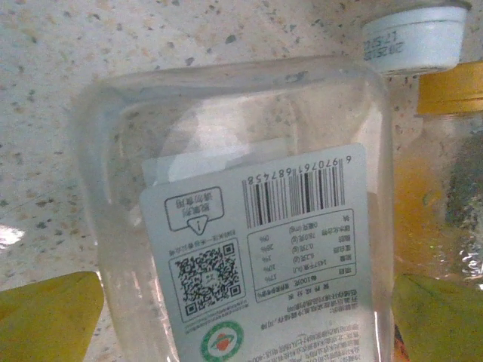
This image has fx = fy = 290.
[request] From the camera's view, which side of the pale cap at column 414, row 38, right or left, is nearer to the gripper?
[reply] left
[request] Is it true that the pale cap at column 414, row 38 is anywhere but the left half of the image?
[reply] yes
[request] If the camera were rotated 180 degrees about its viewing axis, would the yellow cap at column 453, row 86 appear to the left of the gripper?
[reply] yes
